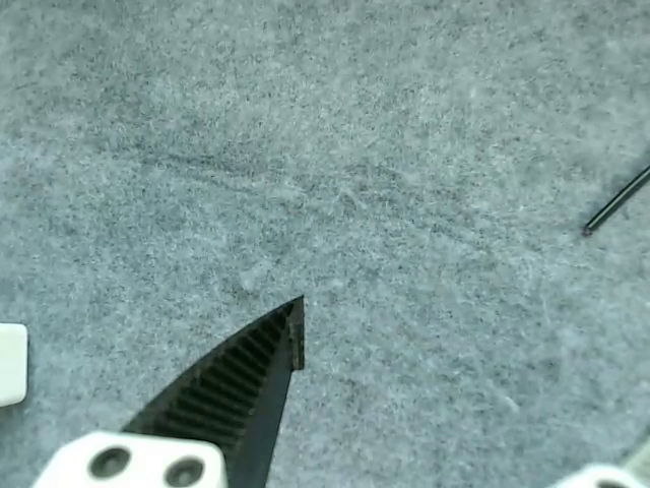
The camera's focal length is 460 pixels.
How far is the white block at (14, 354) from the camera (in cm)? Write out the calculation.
True span ≈ 2.9 cm
Opposite edges: (14, 323), (14, 404)
Apparent span = 404 - 323 = 81 px
Distance = focal length × true span / apparent span = 460 × 2.9 / 81 = 16.5 cm
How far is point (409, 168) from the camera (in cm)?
17.1
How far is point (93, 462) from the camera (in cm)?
7.0
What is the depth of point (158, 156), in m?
0.180
